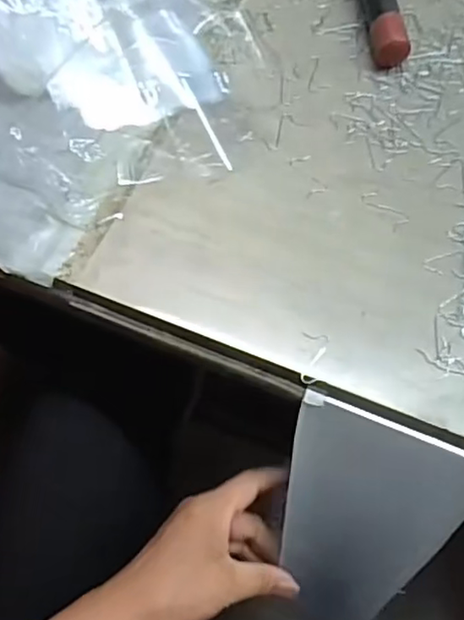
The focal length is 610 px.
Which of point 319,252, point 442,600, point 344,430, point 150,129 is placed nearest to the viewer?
point 344,430

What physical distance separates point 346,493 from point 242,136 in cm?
26.5

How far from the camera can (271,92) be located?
18.95 inches

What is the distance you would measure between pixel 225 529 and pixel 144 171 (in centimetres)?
25.6

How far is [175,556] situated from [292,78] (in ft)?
1.191

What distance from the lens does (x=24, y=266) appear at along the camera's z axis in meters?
0.415

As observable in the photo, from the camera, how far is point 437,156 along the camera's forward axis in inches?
17.81

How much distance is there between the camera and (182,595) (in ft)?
1.172

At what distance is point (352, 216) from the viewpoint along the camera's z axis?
42.8cm

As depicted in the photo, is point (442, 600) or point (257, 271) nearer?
point (257, 271)

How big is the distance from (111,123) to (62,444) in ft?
0.834

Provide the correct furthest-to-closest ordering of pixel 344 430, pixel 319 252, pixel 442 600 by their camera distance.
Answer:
pixel 442 600
pixel 319 252
pixel 344 430

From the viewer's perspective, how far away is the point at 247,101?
0.476m

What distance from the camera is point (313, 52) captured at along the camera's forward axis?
1.651ft

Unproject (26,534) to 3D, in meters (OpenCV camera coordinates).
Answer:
(-0.159, 0.174, 0.460)

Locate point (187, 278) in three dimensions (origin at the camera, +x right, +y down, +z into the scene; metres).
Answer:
(-0.030, -0.021, 0.408)

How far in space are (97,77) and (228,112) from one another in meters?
0.104

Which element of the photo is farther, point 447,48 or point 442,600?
point 442,600

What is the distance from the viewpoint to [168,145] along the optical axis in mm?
458

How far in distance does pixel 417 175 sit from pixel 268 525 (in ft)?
0.893

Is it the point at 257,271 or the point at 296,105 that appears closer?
the point at 257,271

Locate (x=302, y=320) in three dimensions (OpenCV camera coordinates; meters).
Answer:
(0.045, 0.007, 0.391)

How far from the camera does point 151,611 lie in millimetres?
353
